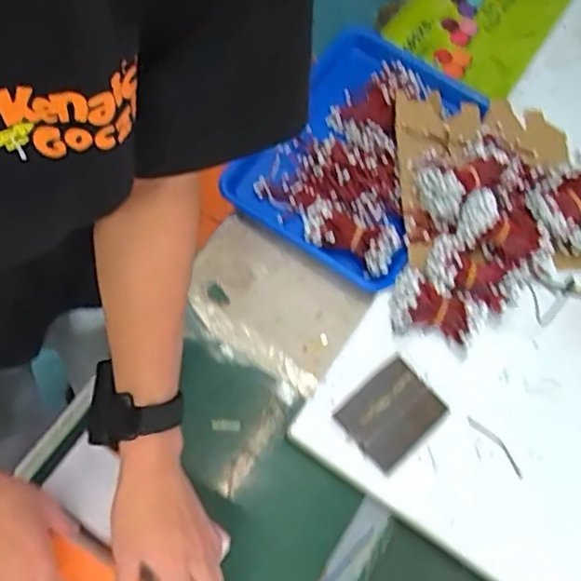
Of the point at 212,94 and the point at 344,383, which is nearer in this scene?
the point at 212,94

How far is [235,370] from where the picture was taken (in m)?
0.694

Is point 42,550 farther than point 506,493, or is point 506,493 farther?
point 506,493

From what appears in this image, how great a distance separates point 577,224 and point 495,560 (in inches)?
15.21

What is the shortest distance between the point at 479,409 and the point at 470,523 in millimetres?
119

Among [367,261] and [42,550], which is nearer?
[42,550]

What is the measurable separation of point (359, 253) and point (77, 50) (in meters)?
0.498

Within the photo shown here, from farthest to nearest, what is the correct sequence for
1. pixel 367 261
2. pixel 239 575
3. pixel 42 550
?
pixel 367 261, pixel 239 575, pixel 42 550

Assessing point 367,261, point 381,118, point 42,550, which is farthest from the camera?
point 381,118

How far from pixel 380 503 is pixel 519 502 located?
14.5 cm

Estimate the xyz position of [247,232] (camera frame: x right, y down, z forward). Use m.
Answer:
(-0.052, -0.070, 0.749)

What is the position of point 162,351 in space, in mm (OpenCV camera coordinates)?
(-92, 44, 448)

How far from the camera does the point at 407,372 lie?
66.7 centimetres

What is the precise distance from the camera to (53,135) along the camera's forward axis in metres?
0.292

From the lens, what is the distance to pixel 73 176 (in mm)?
322

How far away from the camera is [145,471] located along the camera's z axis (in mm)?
475

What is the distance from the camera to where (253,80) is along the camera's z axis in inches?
13.68

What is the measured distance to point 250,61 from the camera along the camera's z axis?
336 millimetres

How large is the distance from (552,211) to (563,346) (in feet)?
0.516

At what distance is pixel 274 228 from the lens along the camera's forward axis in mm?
750

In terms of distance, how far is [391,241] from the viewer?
72.1cm

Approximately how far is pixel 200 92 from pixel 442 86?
0.563m

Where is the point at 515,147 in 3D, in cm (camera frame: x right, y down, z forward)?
(28.1, -17.9, 77.6)
